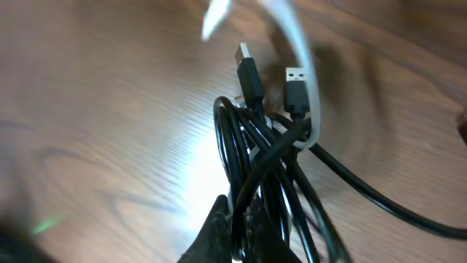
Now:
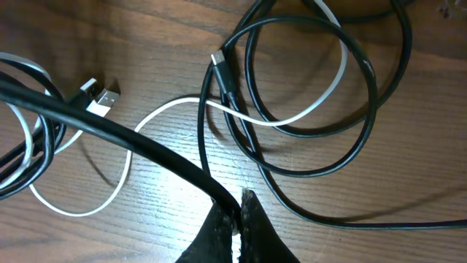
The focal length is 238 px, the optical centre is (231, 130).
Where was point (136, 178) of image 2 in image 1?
hidden
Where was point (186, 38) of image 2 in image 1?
[393, 77]
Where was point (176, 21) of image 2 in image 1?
[390, 58]
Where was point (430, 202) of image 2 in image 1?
out of view
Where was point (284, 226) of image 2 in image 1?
out of view
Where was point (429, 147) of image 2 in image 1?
out of view
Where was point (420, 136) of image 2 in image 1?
out of view
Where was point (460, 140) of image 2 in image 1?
out of view
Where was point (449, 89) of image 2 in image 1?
out of view
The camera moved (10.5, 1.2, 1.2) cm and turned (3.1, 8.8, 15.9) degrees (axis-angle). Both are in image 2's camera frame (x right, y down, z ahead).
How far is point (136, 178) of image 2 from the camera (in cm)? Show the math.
Same point in image 1: hidden, so can't triangulate
Depth by eye ≈ 19.6 cm
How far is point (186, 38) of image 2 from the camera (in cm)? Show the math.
Same point in image 1: (393, 77)
Lens distortion: small
Corrected for the turn = (393, 77) rotated by (-3.1, -8.8, -15.9) degrees = (326, 60)
Disparity in x = 326 − 186 = 140 px
Pixels from centre = 326 − 231 = 95 px
Depth = (focal length × move right − pixels from centre × move ahead) / disparity = (238 × 10.5 − 95 × 1.2) / 140 = (2499 − 114) / 140 = 2385 / 140 = 17.0 cm
